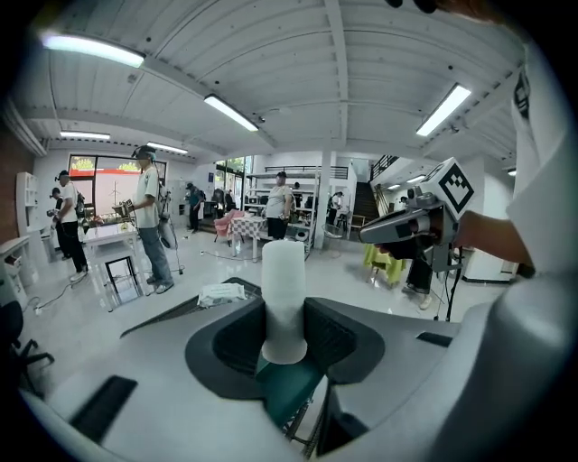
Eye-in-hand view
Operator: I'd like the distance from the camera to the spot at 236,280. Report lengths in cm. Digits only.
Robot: 72.2
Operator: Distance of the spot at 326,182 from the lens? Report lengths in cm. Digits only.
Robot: 330.4
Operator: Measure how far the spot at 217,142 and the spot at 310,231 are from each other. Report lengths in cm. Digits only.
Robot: 373.4
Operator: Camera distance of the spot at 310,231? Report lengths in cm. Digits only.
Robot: 318.4
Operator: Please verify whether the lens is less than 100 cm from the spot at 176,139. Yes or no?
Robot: No.
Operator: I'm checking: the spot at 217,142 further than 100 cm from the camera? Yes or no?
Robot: Yes.
